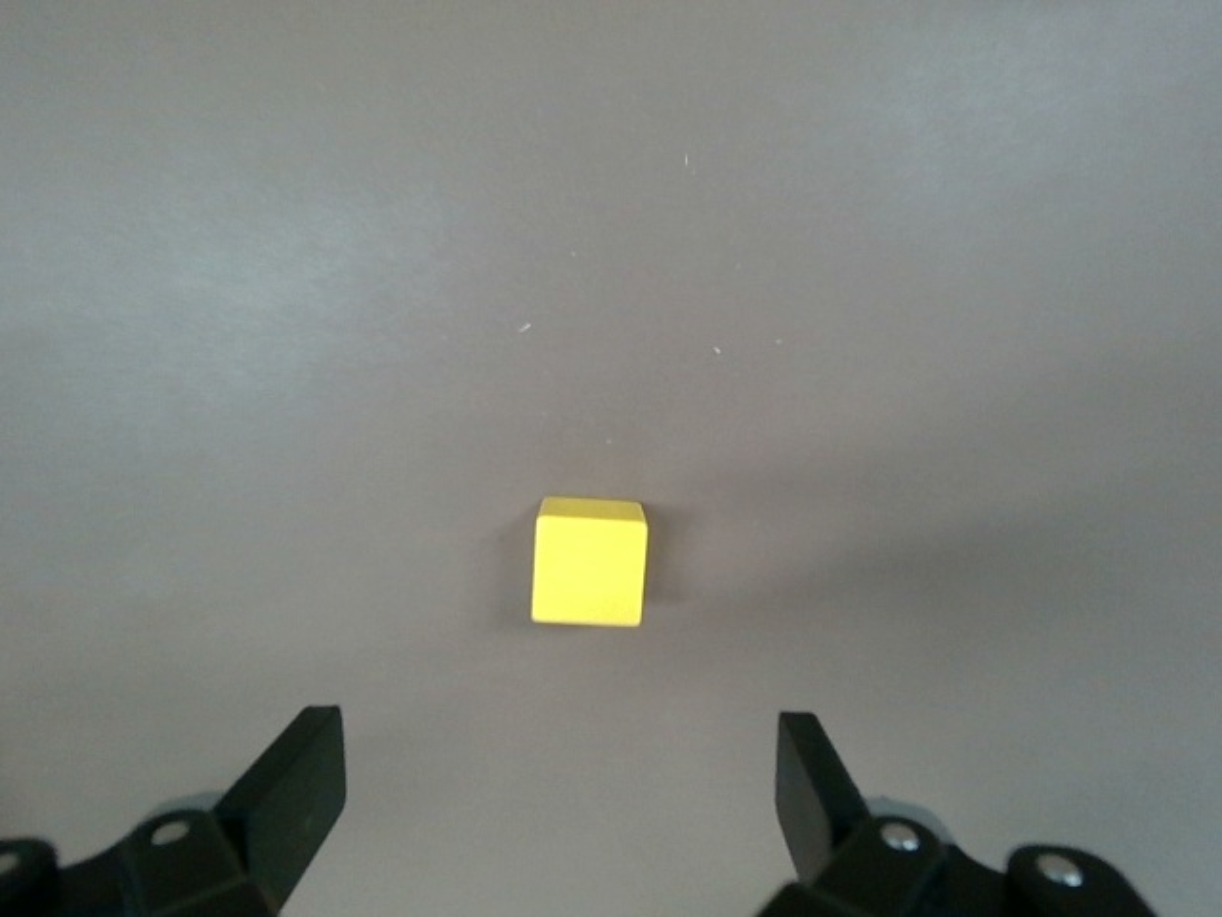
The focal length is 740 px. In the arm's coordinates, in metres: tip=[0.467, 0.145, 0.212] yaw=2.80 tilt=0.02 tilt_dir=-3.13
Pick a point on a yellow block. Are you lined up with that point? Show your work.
Yellow block: pixel (587, 539)
Going straight down, the gripper lands at: (580, 556)
Offset right in the image ≈ 0.003 m
Offset up in the image ≈ 0.007 m
Image right, in the arm's axes = (cos(yaw), sin(yaw)) = (cos(2.80), sin(2.80)) = (-0.942, 0.335)
Image up, in the arm's axes = (-sin(yaw), cos(yaw)) = (-0.335, -0.942)
Move = offset right × image right + offset up × image up = 0.003 × (-0.942, 0.335) + 0.007 × (-0.335, -0.942) = (-0.005, -0.006) m
Goal = tip + move = (0.467, 0.145) + (-0.005, -0.006) = (0.462, 0.139) m
Length of the move = √((-0.005)² + (-0.006)²) = 0.008 m
Lined up (within 0.02 m)? 0.008 < 0.02, so yes
